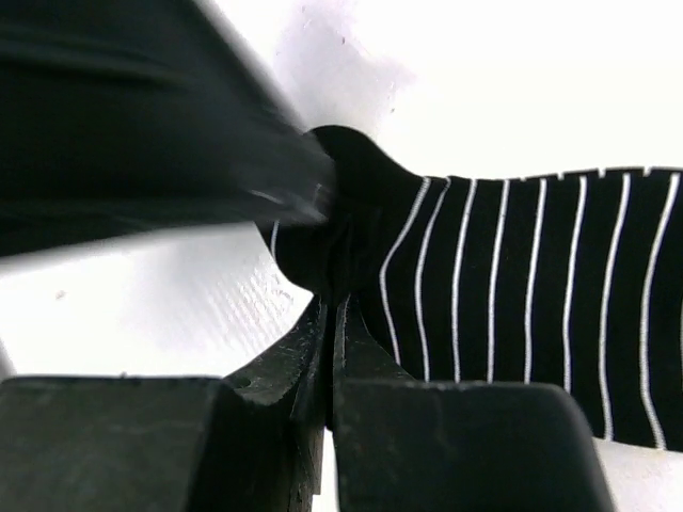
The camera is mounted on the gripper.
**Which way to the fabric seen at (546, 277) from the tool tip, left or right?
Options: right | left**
right

